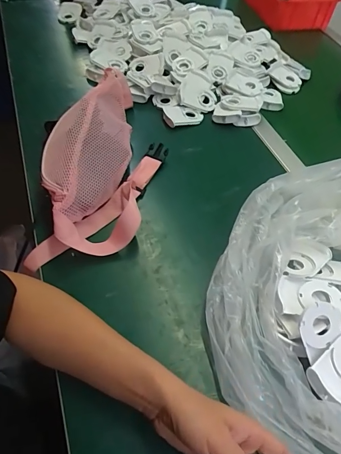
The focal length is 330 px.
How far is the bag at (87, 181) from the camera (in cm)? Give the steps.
Opposite edges: (111, 67), (32, 271)
Physical span ≈ 35.2 cm
Span in the image = √((111 - 32)² + (271 - 67)²) = 219 px
Distance = focal length · physical span / span in the image = 330 · 35.2 / 219 = 53.0 cm
